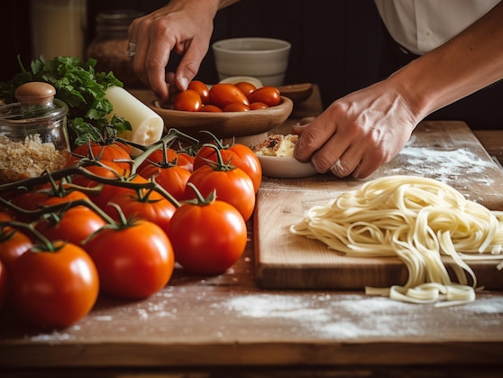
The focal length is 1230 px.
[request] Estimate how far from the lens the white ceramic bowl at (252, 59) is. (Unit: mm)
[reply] 1702 millimeters.
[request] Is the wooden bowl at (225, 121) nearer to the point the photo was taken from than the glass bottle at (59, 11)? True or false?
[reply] True.
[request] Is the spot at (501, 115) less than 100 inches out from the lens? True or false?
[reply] True.
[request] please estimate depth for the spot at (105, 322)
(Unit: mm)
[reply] 1072 millimeters.
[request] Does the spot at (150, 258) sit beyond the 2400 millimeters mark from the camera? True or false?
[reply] False.
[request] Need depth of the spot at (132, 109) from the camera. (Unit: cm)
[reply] 139.8 centimeters.
